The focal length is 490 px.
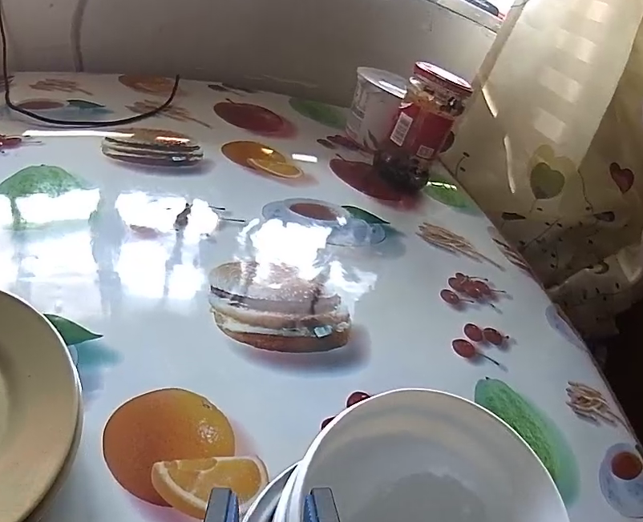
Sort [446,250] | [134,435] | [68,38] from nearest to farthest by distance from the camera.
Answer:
[134,435] → [446,250] → [68,38]

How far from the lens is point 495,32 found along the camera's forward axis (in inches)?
27.91

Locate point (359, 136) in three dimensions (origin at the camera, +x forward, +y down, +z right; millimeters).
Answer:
(593, -154, 48)

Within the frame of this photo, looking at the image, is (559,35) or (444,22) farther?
(444,22)

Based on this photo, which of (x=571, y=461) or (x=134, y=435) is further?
(x=571, y=461)

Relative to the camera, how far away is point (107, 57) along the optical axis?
573 mm

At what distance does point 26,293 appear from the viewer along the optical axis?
9.91 inches

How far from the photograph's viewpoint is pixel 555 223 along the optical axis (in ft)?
2.160

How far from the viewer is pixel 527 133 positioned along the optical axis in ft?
2.076

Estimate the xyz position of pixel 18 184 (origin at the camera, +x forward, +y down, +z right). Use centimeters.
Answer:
(32.9, -7.2, -22.8)

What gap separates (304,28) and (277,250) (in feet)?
1.377

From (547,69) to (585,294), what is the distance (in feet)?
1.047

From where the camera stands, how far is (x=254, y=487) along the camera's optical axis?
8.31 inches

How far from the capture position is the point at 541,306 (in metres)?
0.451

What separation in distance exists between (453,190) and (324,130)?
17.2 centimetres

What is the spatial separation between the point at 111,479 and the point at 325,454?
11.5cm

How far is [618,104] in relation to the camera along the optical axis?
652 millimetres

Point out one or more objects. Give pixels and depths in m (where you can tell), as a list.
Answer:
- red-lidded jar [422, 122]: 0.491 m
- heart-patterned curtain [630, 42]
- bench [148, 242]: 0.321 m
